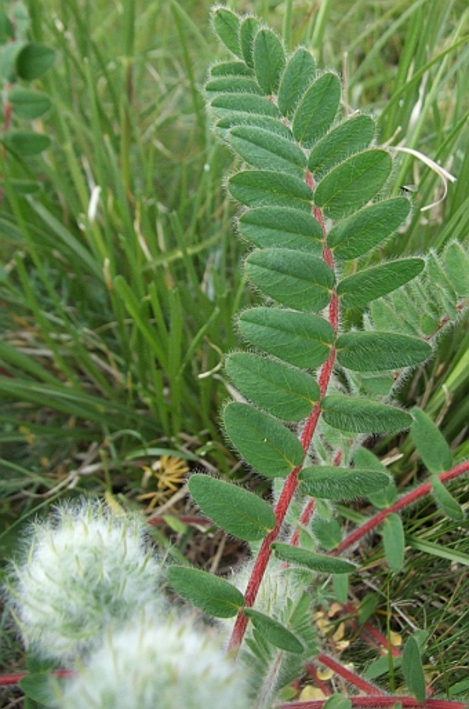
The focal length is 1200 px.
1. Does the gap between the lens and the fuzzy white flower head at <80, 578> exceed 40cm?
No
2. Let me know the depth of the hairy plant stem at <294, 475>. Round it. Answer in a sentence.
I'd say 27cm.
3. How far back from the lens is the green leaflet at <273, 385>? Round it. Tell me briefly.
Maybe 26cm.
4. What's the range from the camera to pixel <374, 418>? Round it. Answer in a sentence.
I'd estimate 25cm.
